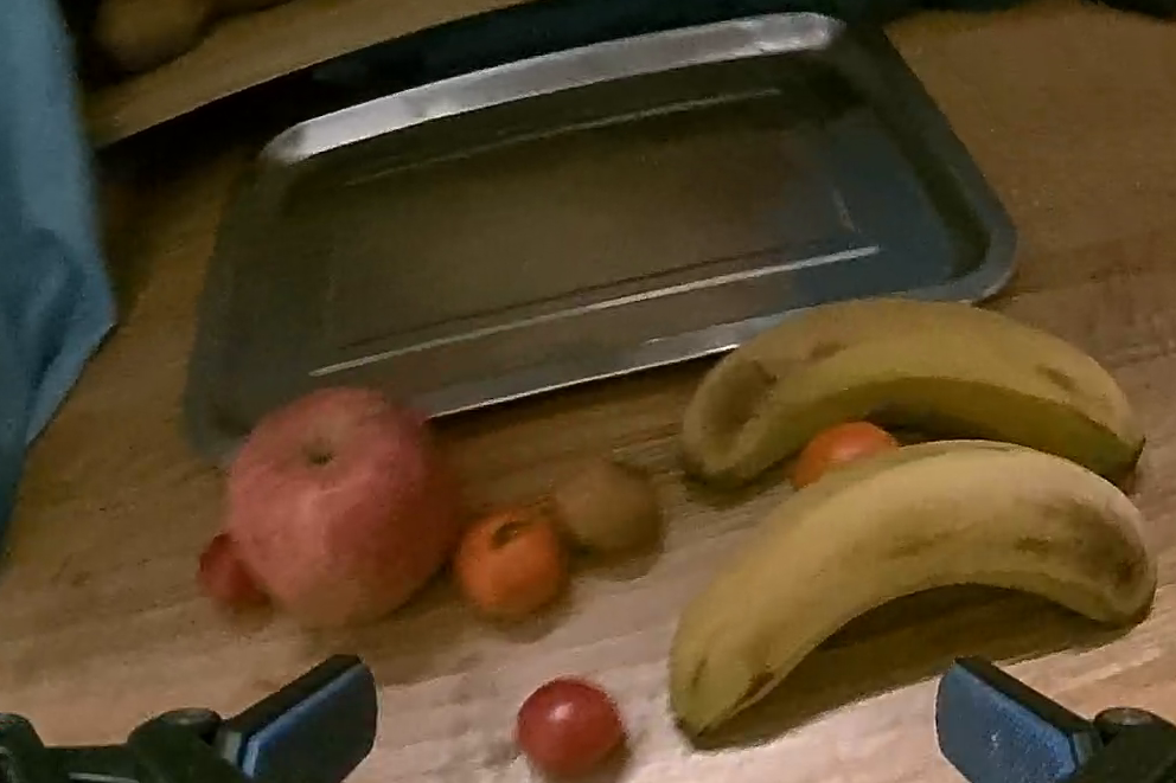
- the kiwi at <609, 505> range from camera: 23 centimetres.
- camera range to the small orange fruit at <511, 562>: 22 centimetres.
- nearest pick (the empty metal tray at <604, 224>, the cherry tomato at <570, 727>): The cherry tomato.
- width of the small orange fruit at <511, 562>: 3 centimetres.
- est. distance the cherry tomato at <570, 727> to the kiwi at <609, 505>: 6 centimetres.
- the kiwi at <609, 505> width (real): 3 centimetres.
